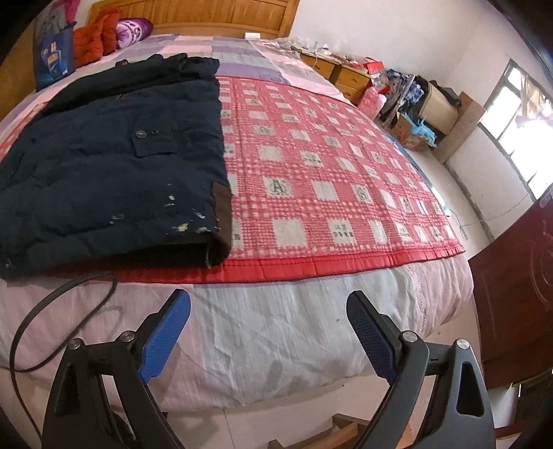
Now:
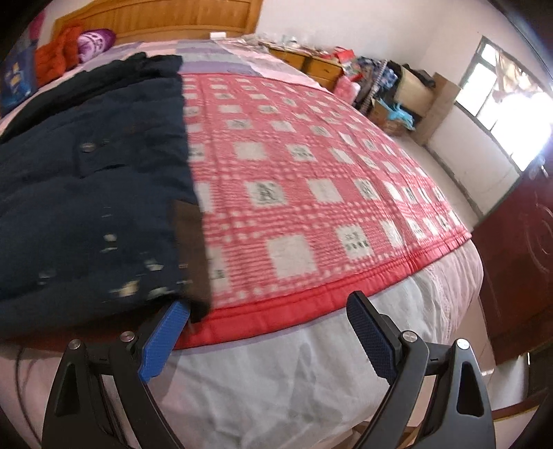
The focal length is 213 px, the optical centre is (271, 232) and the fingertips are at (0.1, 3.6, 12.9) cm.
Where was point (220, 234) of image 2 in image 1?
[240, 211]
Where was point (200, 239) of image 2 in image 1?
[229, 209]
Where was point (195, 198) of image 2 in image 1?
[228, 183]
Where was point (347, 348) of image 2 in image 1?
[322, 306]
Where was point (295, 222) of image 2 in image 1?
[296, 210]
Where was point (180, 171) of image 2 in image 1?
[217, 163]
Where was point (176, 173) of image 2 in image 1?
[215, 164]
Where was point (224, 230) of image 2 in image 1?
[243, 208]
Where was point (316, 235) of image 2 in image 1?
[311, 221]
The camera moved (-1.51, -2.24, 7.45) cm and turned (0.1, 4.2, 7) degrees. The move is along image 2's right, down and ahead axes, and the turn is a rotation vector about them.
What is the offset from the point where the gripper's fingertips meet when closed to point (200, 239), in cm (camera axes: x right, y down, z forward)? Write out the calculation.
Same point in image 1: (229, 209)
Lens distortion: small
Corrected for the turn = (229, 209) rotated by (-0.1, -4.2, -7) degrees = (210, 215)
Shift in y = 215 - 239 = -24 px
Pixels from centre = 215 - 232 = -17 px
Depth = (focal length · move down - pixels from centre · move ahead) / shift = (213 · (-2.24) - (-17) · 7.45) / (-24) = (-477.12 - (-126.65)) / (-24) = -350.47 / (-24) = 14.6 cm
Right of the camera ≈ -5.1 cm
Down from the camera ≈ 0.5 cm
Offset = (right, down, depth) - fingertips = (-5.1, 0.5, 14.6) - (0.1, 3.6, 12.9) = (-5.2, -3.1, 1.7) cm
Between the fingers? no
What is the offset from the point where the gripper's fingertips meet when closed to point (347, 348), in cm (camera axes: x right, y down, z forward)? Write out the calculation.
Same point in image 1: (322, 306)
Lens distortion: too large to triangulate
Depth by eye ≈ 15.7 cm
Right of the camera ≈ 6.6 cm
Down from the camera ≈ 10.1 cm
Offset = (right, down, depth) - fingertips = (6.6, 10.1, 15.7) - (0.1, 3.6, 12.9) = (6.5, 6.5, 2.8) cm
Between the fingers? no
